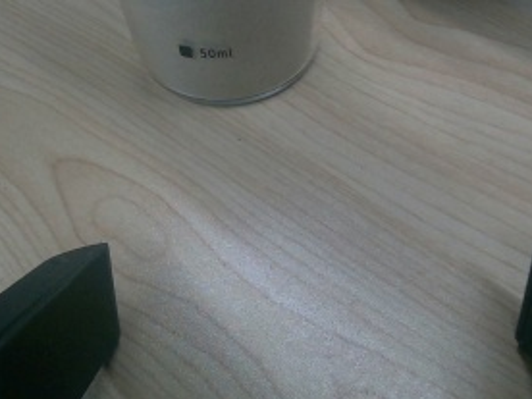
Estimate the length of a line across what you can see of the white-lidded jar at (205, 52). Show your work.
Real size ≈ 5.2 cm
Endpoints: (139, 52), (313, 52)
Size in the image = 313 - 139 = 174 px
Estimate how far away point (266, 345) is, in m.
0.094
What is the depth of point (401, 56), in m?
0.137
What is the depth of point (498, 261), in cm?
10.3
